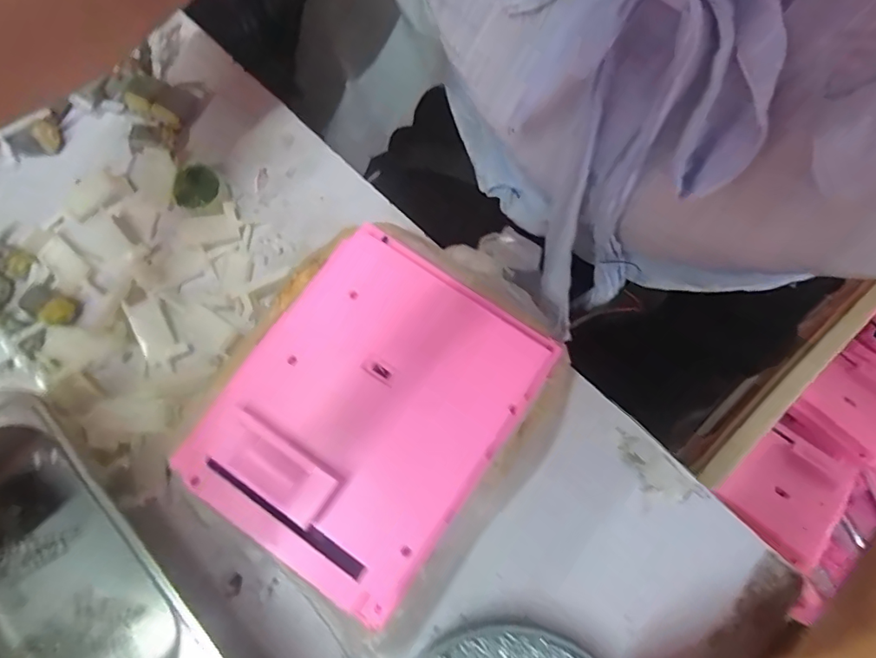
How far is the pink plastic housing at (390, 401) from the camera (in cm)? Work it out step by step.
Edges: (462, 270), (269, 552)
Real span ≈ 16.3 cm
Span in pixels = √((462 − 269)² + (552 − 270)²) = 342 px
Focal length ≈ 510 px
Distance = focal length × real span ÷ span in pixels = 510 × 16.3 ÷ 342 = 24.3 cm
